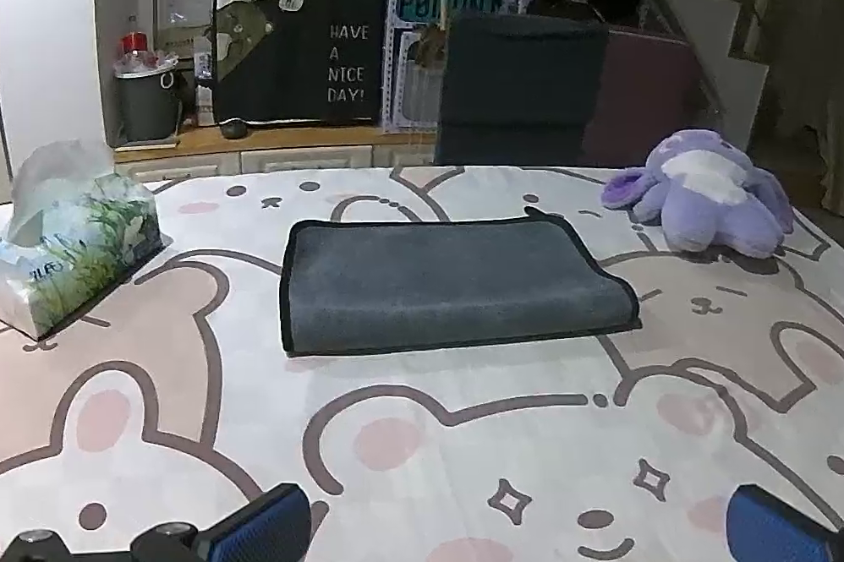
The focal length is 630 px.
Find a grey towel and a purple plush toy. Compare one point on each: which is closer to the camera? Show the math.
Grey towel: pixel (449, 285), depth ≈ 55.1 cm
Purple plush toy: pixel (707, 192), depth ≈ 68.2 cm
Compare the depths: 55.1 < 68.2
Closer: grey towel
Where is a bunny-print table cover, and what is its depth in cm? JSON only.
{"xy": [521, 471], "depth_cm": 41.5}
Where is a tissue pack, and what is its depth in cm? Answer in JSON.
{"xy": [73, 242], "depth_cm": 43.9}
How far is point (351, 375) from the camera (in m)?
0.46
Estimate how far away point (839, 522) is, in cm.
40.9
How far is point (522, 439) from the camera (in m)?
0.44
